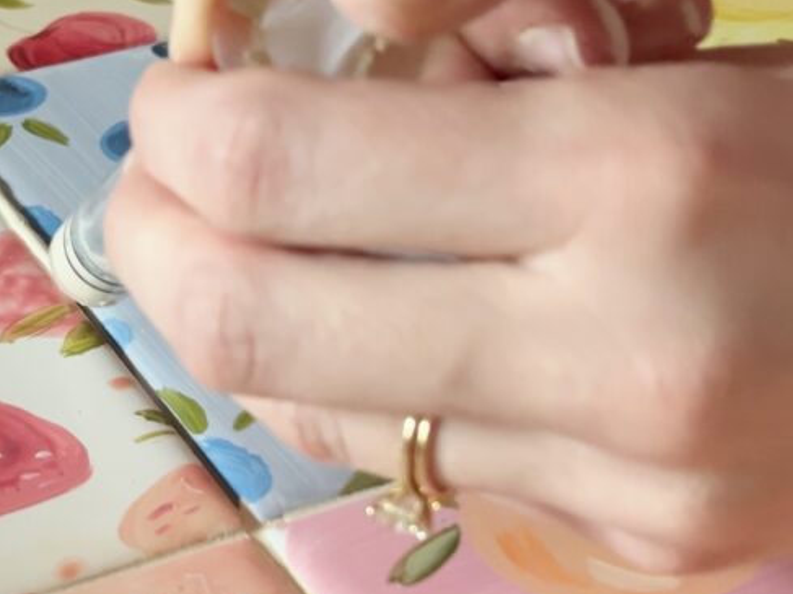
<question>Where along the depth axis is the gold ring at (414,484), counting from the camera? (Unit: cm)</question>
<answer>31.3cm.</answer>
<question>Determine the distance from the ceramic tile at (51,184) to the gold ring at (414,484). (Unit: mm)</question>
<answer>109mm.</answer>
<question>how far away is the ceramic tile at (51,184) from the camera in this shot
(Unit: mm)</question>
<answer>404mm.</answer>
